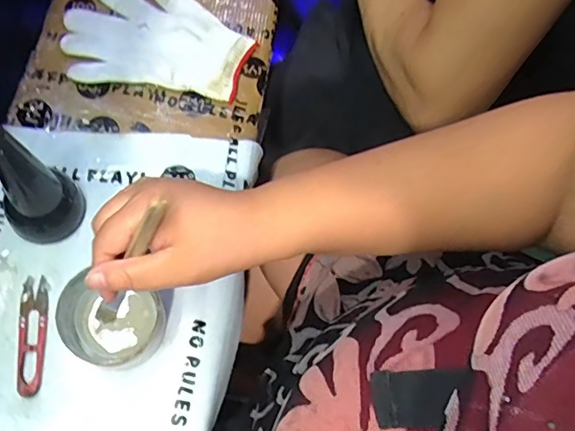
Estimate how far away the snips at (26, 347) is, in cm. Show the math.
Opposite edges: (33, 278), (27, 397)
Actual size ≈ 10.4 cm
Size in the image = √((33 − 27)² + (397 − 278)²) = 119 px
Focal length ≈ 500 px
Depth = focal length × actual size ÷ size in the image = 500 × 10.4 ÷ 119 = 43.7 cm
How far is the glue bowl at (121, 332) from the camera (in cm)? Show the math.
Opposite edges: (57, 302), (161, 339)
Actual size ≈ 9.2 cm
Size in the image = √((161 − 57)² + (339 − 302)²) = 110 px
Depth = focal length × actual size ÷ size in the image = 500 × 9.2 ÷ 110 = 41.8 cm
